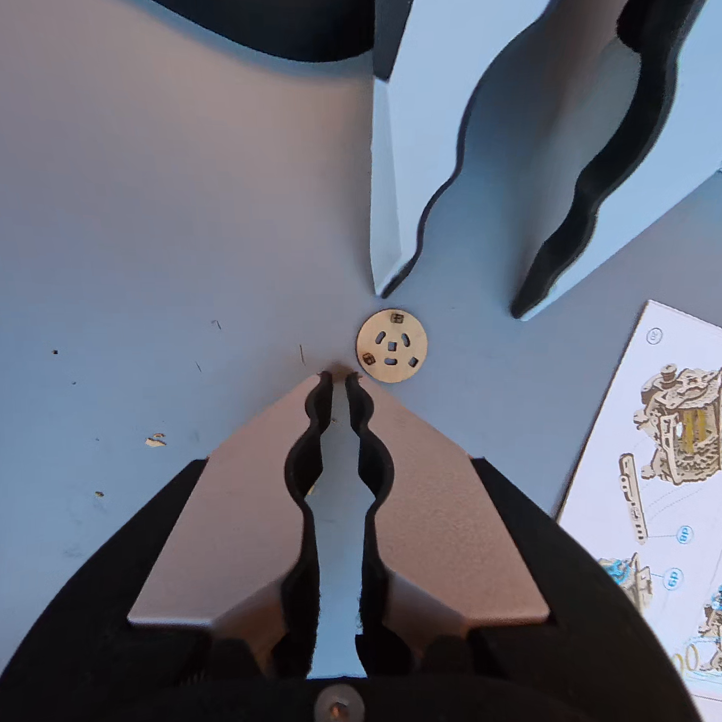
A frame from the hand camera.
Query: Roughly how far is the surface at column 181, row 560 from the surface at column 81, row 225 in the actual scene? [centimetres] Round it.
Result: 12
Query: In terms of distance from the camera, does the surface at column 81, row 225 exceed the surface at column 181, row 560? Reply YES or NO.
Result: YES
Query: Does the gap between the lens and the surface at column 434, row 413 exceed 30 cm? Reply YES or NO.
Result: NO
Query: Straight-line distance, the surface at column 235, row 21 to the surface at column 204, row 345? [centimetres] Round it.
Result: 10
